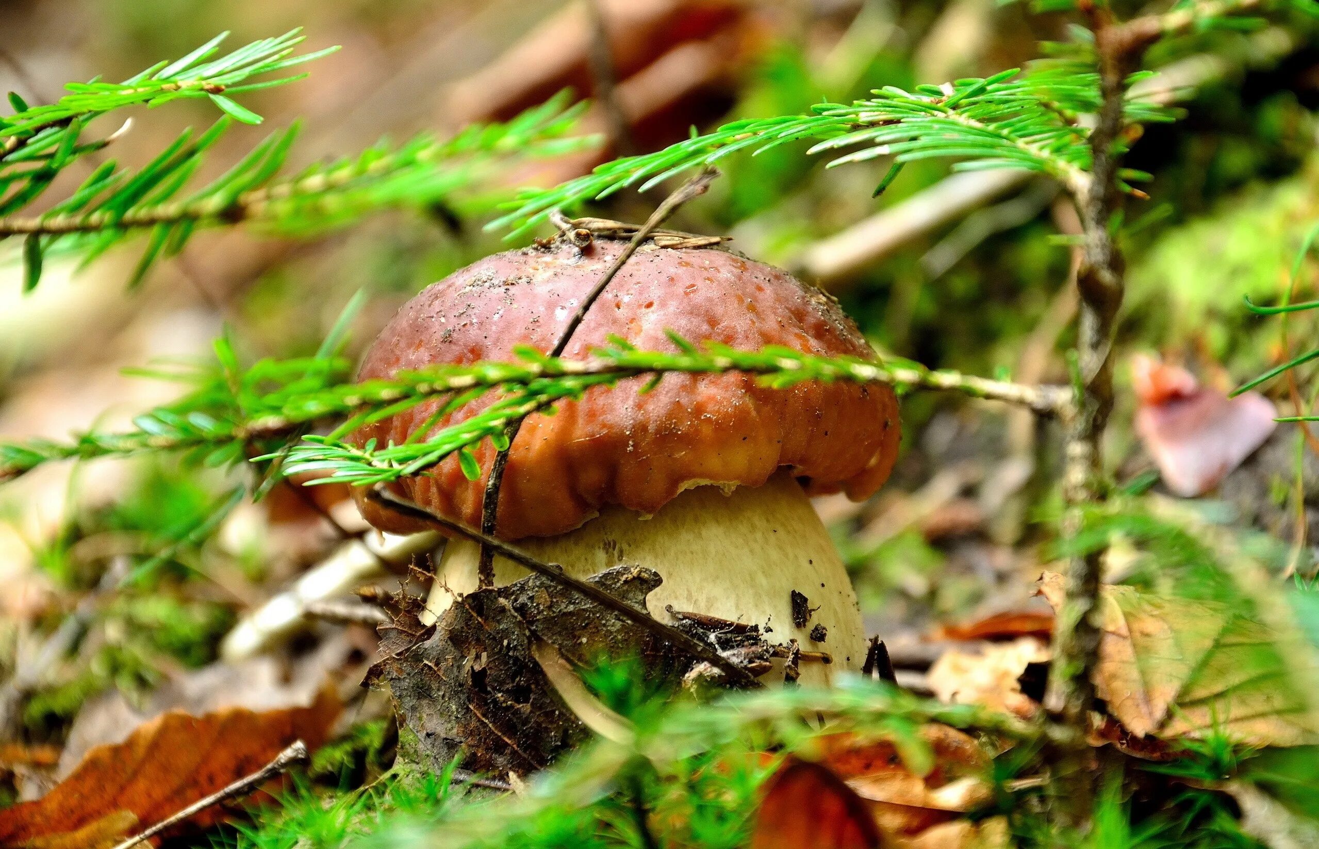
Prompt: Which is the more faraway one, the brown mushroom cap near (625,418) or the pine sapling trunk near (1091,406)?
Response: The brown mushroom cap

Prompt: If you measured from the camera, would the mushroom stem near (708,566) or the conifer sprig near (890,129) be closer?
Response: The conifer sprig

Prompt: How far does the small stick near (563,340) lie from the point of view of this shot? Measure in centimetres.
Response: 22.3 centimetres

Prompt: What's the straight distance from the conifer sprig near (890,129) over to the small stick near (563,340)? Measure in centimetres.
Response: 6.1 centimetres

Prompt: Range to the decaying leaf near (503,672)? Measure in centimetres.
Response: 23.7 centimetres

